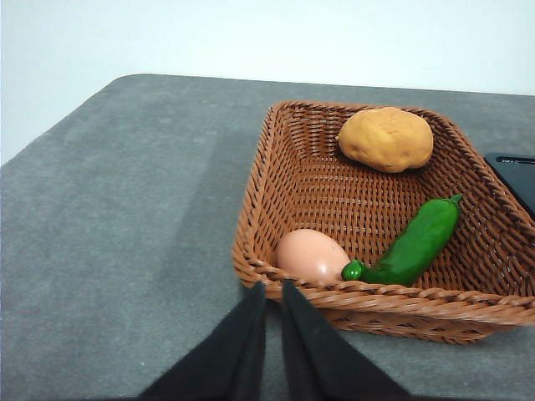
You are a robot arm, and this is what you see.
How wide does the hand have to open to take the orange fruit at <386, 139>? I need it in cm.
6.5 centimeters

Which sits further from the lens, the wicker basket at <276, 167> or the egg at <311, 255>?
the wicker basket

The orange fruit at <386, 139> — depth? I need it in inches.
14.6 inches

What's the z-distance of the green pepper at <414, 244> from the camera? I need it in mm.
269 millimeters

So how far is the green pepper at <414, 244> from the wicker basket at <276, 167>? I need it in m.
0.130 meters

